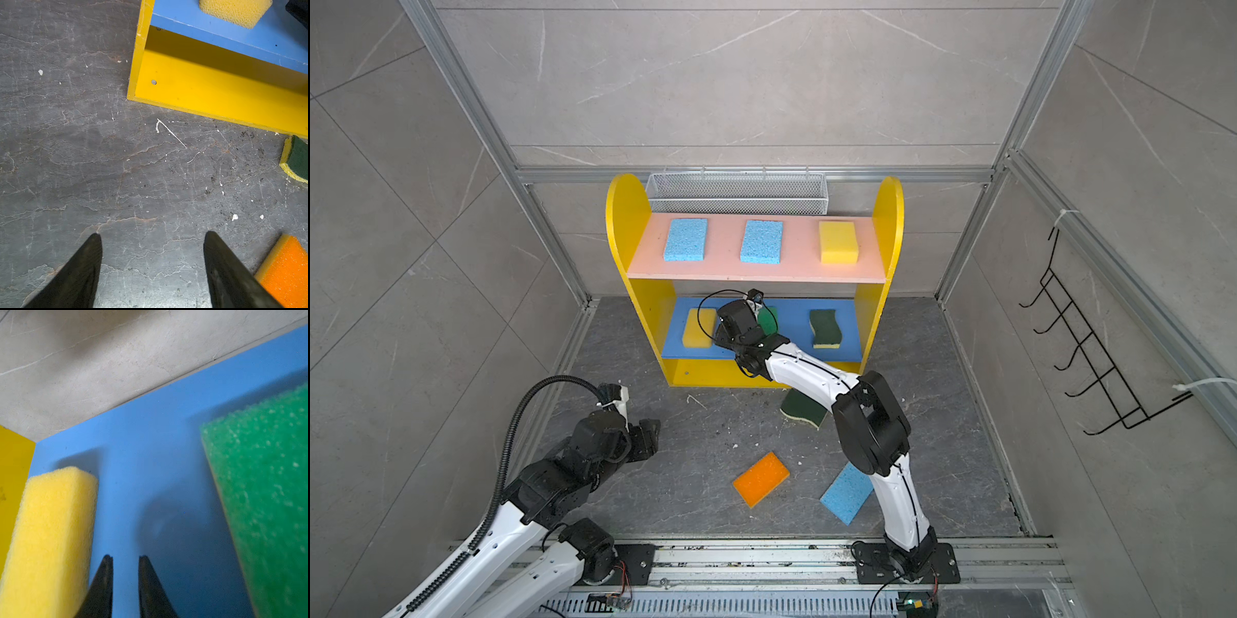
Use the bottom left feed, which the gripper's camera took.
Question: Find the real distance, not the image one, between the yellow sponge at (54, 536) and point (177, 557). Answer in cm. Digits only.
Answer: 8.1

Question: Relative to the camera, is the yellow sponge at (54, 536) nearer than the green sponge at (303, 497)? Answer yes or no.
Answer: No

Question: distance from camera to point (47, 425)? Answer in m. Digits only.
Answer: 0.455

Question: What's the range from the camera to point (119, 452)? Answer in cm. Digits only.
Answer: 14.7

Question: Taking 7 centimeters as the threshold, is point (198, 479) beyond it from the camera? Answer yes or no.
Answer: Yes

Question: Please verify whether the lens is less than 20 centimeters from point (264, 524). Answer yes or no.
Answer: Yes

